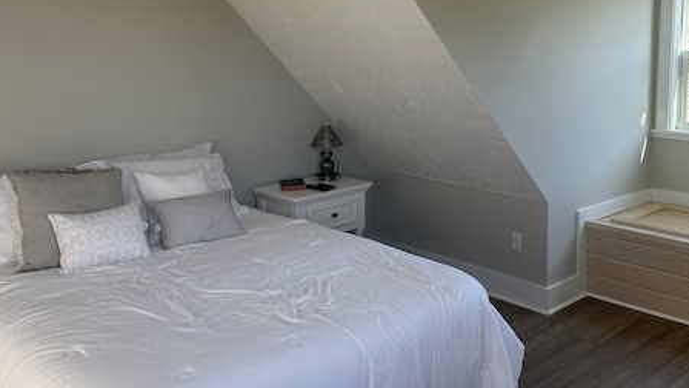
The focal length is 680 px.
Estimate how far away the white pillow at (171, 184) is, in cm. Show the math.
Edges: (137, 188), (209, 184)
Real span ≈ 34.6 cm
Span in the image = √((209 − 137)² + (188 − 184)²) = 72 px
Distance = focal length × real span / span in the image = 680 × 34.6 / 72 = 326.8 cm
